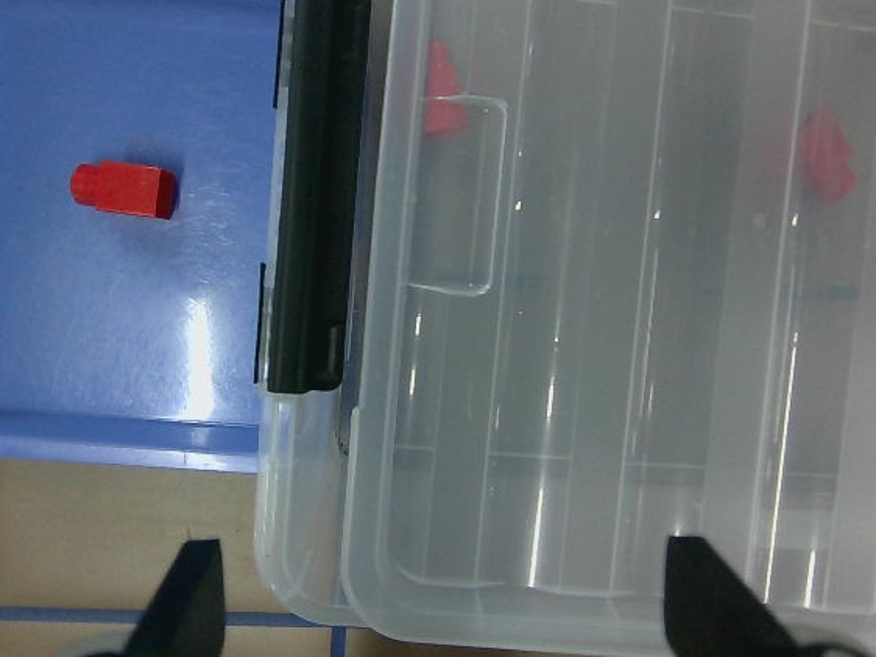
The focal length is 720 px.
- How should the jaws travel relative to themselves to get to the red block at (113, 188)?
- Left by 185 mm, up by 87 mm, forward by 295 mm
